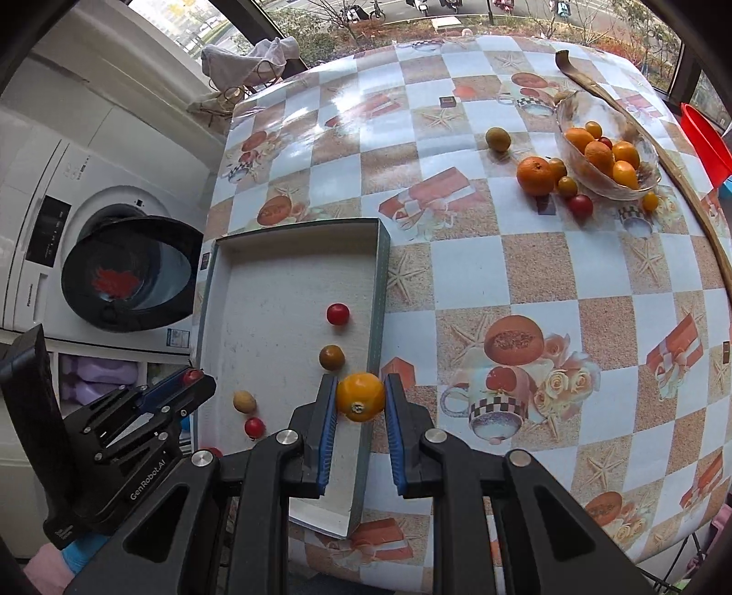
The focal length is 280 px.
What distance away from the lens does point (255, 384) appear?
11.28 inches

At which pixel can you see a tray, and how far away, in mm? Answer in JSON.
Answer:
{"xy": [275, 293], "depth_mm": 296}

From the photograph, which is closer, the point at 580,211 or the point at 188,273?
the point at 580,211

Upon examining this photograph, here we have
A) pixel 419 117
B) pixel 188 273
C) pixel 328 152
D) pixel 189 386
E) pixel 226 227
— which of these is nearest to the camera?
pixel 189 386

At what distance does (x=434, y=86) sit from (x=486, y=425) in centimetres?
39.9

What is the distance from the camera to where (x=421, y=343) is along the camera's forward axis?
236 millimetres

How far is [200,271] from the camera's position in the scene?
36.4 centimetres

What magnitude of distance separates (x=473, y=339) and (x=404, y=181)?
17.2 cm

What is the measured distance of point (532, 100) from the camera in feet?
0.728

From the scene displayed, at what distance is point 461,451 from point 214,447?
1.125ft

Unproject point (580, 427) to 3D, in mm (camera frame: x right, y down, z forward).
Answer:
(189, 98, 169)

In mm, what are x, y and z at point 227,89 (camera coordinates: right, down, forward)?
(-353, -597, 515)

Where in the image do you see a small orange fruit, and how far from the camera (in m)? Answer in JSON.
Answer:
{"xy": [360, 396], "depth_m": 0.103}

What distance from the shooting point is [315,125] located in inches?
13.05

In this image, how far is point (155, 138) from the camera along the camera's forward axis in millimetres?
831

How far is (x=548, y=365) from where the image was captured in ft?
0.630

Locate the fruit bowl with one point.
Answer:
(609, 142)

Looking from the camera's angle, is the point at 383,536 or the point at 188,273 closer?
the point at 383,536

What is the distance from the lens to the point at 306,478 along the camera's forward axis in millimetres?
63

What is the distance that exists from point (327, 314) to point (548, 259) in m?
0.207
